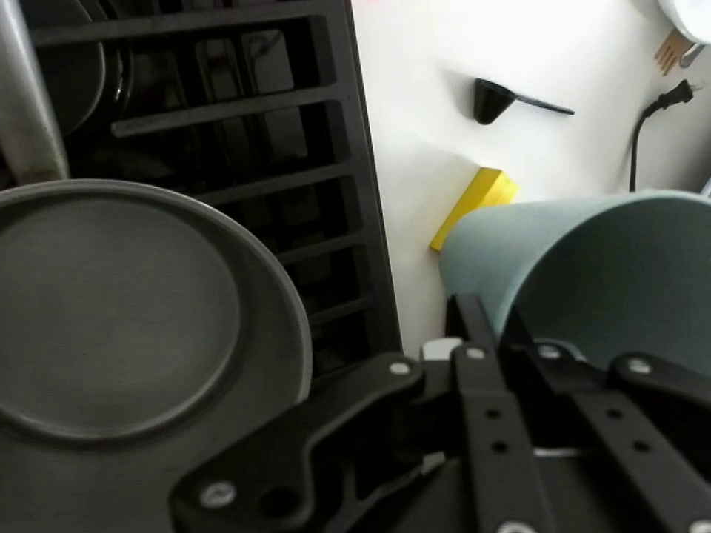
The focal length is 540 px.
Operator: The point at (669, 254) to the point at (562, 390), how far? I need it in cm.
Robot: 10.2 cm
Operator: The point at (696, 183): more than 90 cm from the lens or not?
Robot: Nope
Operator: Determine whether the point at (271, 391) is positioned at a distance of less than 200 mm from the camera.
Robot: Nope
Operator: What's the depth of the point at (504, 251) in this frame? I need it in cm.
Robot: 16.5 cm
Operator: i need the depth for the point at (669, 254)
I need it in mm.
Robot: 180 mm
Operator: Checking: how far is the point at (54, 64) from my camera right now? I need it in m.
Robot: 0.331 m
